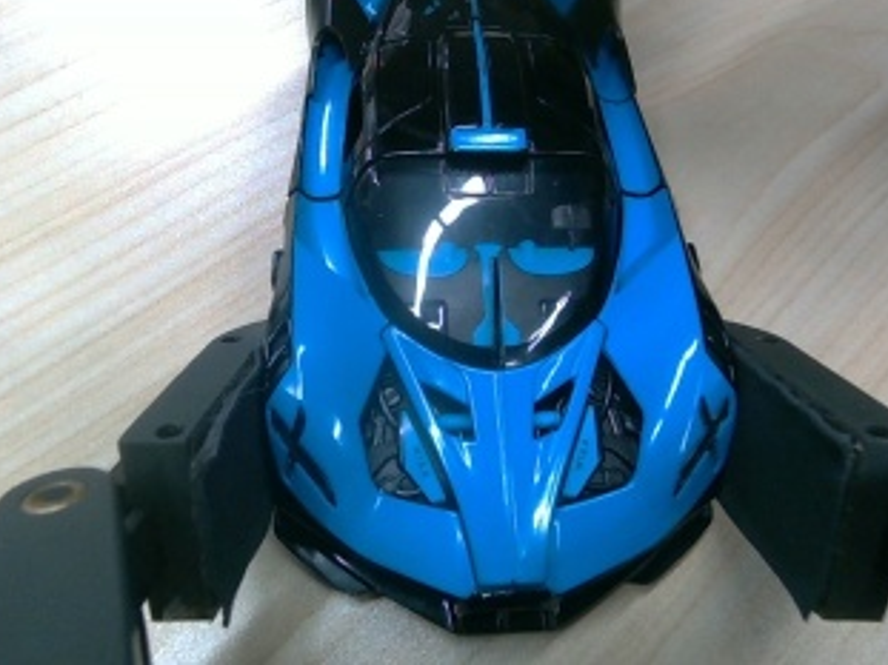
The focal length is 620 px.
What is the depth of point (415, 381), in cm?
7.6
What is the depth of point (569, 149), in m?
0.09
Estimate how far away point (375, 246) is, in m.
0.08
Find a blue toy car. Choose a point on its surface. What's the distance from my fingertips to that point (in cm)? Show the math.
Where the fingertips would meet: pixel (487, 358), depth ≈ 11.2 cm
Blue toy car: pixel (501, 372), depth ≈ 7.6 cm
Ahead = object depth - fingertip depth = 7.6 - 11.2 = -3.6 cm
Right of the fingertips ≈ -0.2 cm
Down from the fingertips ≈ 0.0 cm
Total distance = √(ahead² + right² + down²) = √((-3.6)² + (-0.2)² + 0.0²) = 3.6 cm
